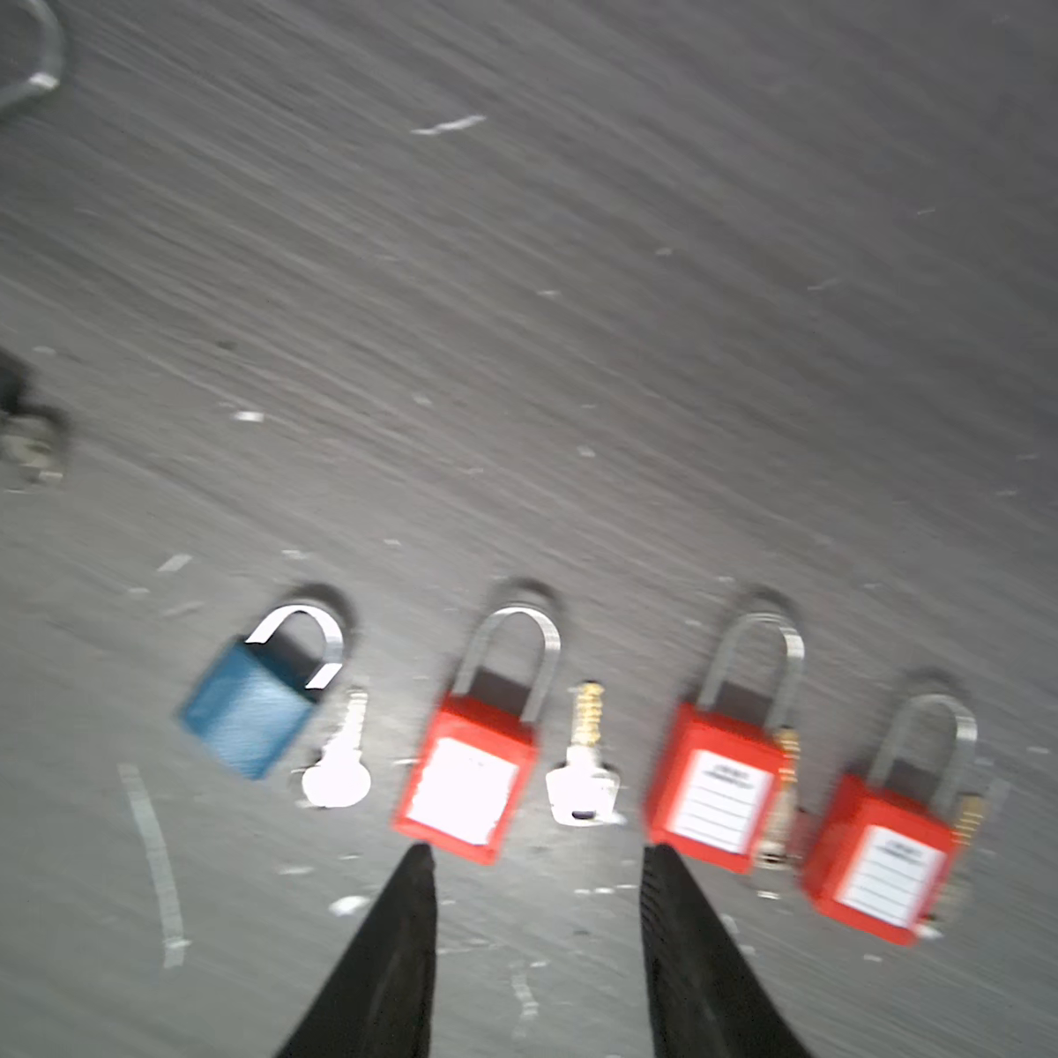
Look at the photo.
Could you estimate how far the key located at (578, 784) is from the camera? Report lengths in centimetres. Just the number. 22.7
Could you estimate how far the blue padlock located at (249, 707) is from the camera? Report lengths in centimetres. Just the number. 20.7
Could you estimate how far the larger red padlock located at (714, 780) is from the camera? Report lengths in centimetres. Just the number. 20.9
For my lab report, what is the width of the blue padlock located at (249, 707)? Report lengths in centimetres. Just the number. 3.6
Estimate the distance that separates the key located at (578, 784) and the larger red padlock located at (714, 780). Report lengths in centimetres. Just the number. 5.1
